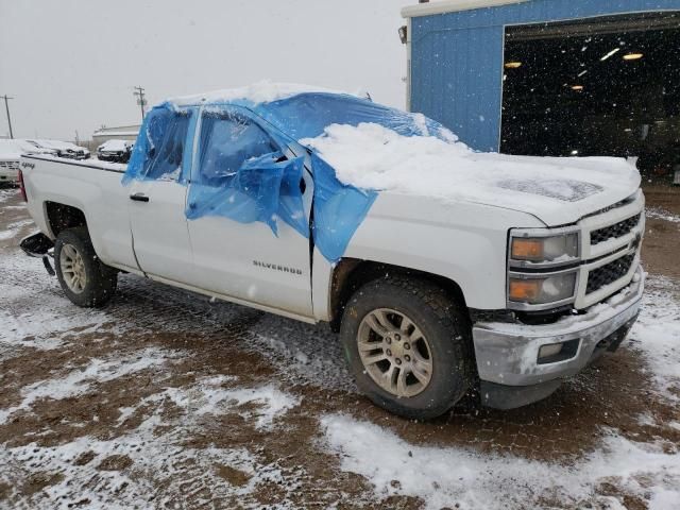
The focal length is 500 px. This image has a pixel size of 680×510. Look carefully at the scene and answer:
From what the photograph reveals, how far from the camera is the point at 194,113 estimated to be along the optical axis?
3.72 meters

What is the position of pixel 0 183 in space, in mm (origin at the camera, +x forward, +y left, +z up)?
(16266, 11132, 2352)

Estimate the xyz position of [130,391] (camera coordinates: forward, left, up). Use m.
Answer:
(3.25, 1.37, -0.89)

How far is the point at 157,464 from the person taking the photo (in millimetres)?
2527

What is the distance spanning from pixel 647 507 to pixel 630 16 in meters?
9.88

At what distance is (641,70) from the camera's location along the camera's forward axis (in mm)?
18266

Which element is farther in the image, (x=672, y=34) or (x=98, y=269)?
(x=672, y=34)

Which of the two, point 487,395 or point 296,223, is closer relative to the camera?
point 487,395

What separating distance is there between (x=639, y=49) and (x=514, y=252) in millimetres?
15800

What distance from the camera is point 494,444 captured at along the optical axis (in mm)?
2637

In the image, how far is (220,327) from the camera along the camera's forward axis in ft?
14.1

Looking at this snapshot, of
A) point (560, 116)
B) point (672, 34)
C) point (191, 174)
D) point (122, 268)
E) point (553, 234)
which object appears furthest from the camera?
point (560, 116)

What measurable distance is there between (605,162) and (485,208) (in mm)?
1720

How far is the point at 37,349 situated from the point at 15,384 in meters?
0.61

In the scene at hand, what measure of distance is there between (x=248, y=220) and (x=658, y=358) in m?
3.03

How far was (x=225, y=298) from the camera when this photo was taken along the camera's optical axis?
3.66 m

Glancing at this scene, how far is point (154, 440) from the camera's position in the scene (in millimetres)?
2727

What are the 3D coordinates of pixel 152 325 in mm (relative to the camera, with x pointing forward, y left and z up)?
(4402, 1664, -627)

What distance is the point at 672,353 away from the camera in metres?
3.59

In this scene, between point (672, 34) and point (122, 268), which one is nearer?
point (122, 268)

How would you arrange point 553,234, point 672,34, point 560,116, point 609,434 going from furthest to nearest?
point 560,116 → point 672,34 → point 609,434 → point 553,234

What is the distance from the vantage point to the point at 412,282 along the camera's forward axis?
2.69 meters

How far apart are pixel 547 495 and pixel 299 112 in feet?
8.77
